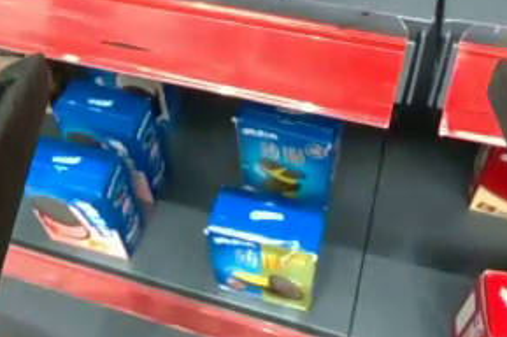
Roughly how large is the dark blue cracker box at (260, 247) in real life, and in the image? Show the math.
Actual size ≈ 9.6 cm
Endpoints: (206, 234), (317, 261)
Apparent size = √((317 − 206)² + (261 − 234)²) = 114 px
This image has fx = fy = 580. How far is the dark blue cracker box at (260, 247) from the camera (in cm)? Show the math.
Depth = focal length × actual size ÷ apparent size = 580 × 9.6 ÷ 114 = 48.8 cm
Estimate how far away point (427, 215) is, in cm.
61.5
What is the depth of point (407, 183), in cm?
63.8
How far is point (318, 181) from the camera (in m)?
0.589
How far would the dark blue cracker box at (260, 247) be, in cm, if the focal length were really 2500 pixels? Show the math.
Depth = focal length × actual size ÷ apparent size = 2500 × 9.6 ÷ 114 = 210.5 cm
